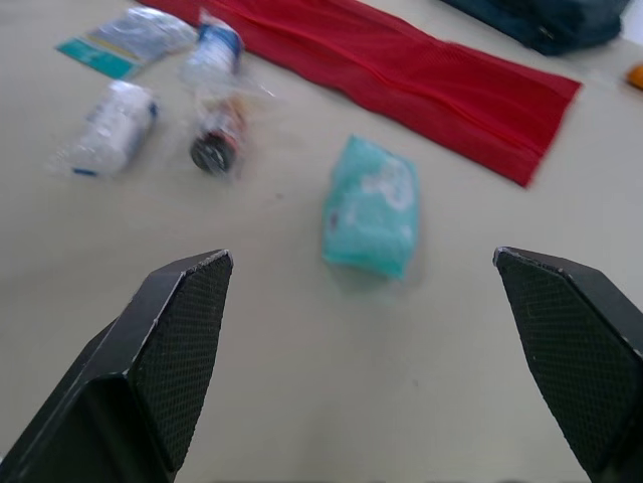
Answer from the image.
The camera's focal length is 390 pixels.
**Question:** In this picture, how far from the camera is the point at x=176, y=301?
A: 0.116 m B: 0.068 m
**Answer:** B

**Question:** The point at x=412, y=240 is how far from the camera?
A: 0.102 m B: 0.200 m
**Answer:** B

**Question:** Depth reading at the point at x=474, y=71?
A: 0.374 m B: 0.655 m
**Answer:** A

